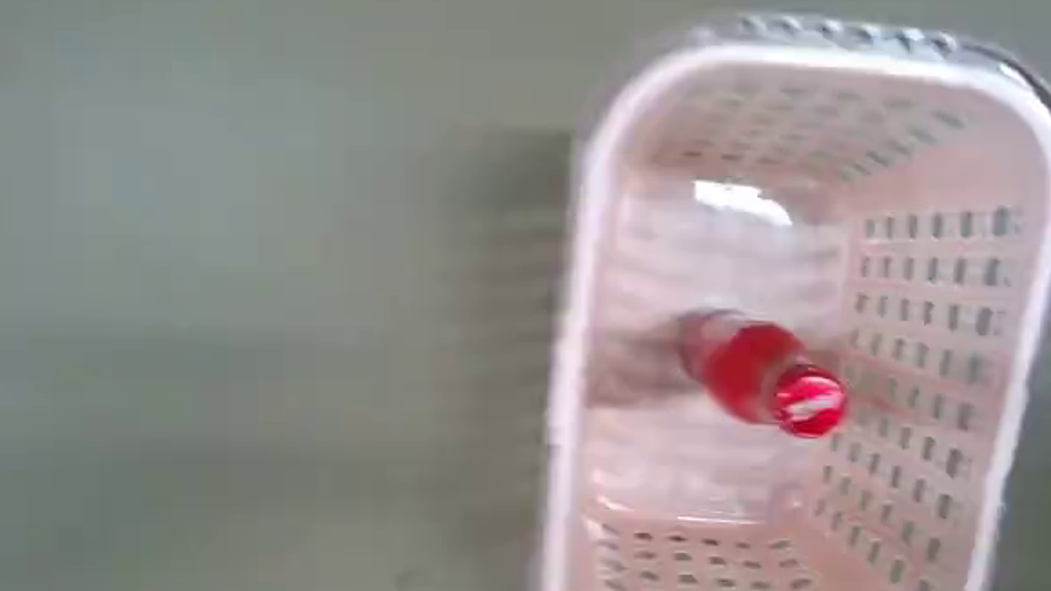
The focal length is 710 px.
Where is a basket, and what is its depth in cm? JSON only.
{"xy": [569, 472], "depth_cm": 30.4}
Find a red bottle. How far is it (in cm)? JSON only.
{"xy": [760, 370], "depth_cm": 30.4}
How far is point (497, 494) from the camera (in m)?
0.483
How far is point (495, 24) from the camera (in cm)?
42.7
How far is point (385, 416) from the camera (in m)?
0.474
